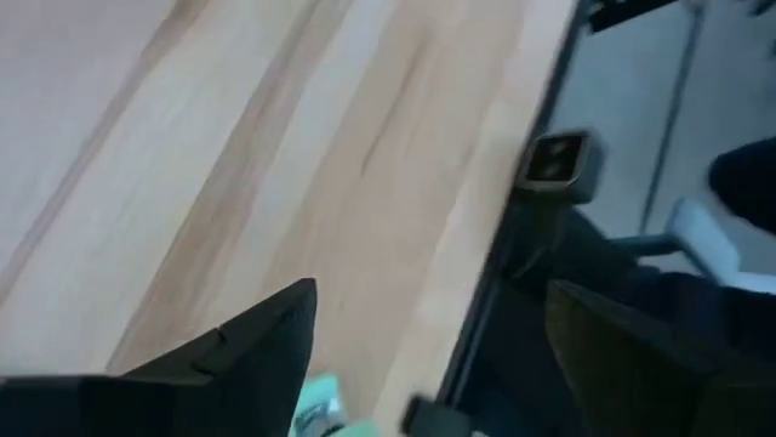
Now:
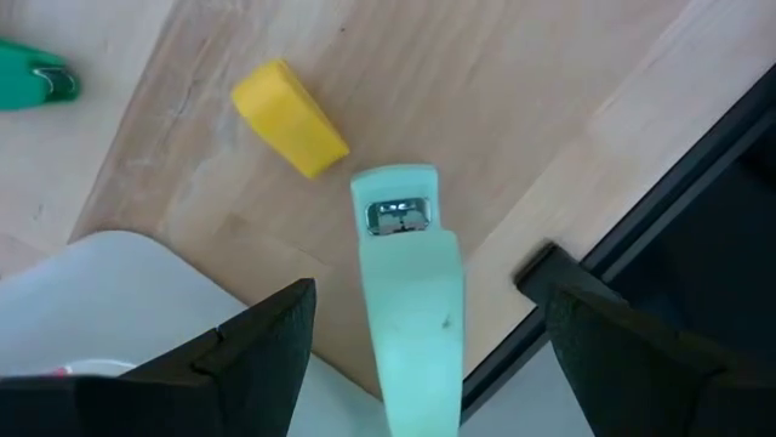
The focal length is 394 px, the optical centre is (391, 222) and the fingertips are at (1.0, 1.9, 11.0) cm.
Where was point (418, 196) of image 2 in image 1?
[323, 401]
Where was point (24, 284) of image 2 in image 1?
out of view
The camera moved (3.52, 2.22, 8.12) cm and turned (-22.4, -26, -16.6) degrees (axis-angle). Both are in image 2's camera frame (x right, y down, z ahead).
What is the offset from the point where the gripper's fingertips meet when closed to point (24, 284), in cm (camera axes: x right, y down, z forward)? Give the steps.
Same point in image 1: out of view, so can't triangulate
Estimated depth ≈ 13.0 cm
Right of the camera = (x - centre x) × depth / focal length = (24 - 391) × 13.0 / 394 = -12.1 cm
Down from the camera = (y - centre y) × depth / focal length = (284 - 222) × 13.0 / 394 = 2.0 cm
Offset = (right, down, depth) - fingertips = (-12.1, 2.0, 13.0) - (1.0, 1.9, 11.0) = (-13.1, 0.1, 2.0) cm
Between the fingers? no
